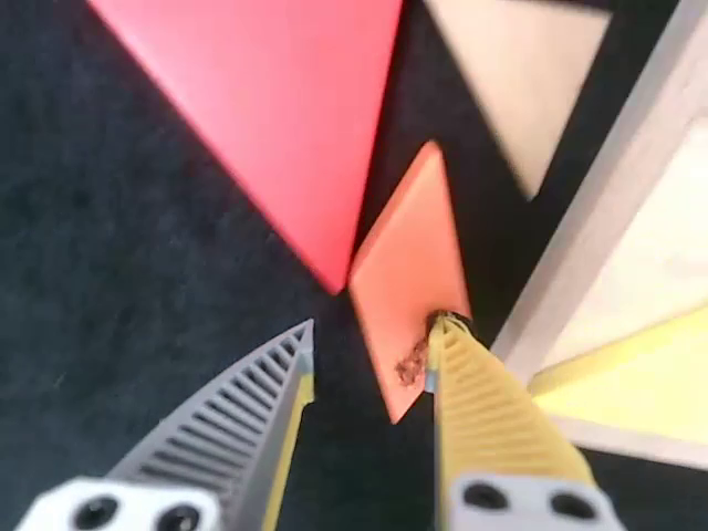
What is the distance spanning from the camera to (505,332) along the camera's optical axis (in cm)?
12.8

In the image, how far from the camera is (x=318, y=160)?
10.4 centimetres

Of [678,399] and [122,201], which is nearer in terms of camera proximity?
[122,201]

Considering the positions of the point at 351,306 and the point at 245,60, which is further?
the point at 351,306

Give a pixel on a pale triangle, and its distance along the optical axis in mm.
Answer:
(521, 79), 96 mm

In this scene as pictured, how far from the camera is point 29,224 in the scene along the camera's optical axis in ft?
0.375

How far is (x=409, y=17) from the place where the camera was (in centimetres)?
9.2

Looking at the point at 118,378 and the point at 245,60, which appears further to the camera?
the point at 118,378

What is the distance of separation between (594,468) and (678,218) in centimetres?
8.0

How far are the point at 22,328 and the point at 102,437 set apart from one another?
0.134ft

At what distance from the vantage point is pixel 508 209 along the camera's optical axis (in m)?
0.110

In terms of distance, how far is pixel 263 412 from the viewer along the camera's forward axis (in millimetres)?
96

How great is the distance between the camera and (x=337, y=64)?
9.5 cm

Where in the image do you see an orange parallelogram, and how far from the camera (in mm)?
(404,278), 119 mm

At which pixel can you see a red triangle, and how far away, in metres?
(267, 111), 0.098 metres

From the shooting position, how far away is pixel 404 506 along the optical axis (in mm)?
160

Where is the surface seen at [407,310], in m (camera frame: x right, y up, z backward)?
(0.016, -0.012, -0.123)

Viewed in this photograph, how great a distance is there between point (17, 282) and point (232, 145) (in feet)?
0.220

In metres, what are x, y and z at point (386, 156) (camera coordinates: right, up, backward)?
(0.009, 0.022, -0.106)

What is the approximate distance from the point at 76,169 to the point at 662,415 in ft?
0.515
